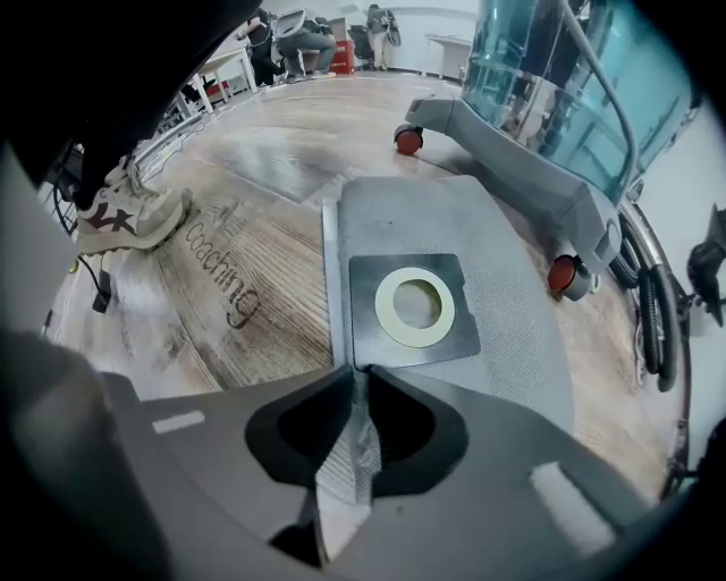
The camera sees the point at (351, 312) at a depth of 0.132 metres.
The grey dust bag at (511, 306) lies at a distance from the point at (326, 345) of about 0.168 metres.
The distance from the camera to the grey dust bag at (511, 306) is 0.127 metres.
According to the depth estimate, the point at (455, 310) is 0.129 metres from the camera.
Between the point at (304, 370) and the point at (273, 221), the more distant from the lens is the point at (273, 221).
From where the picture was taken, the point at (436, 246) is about 0.144 metres away.
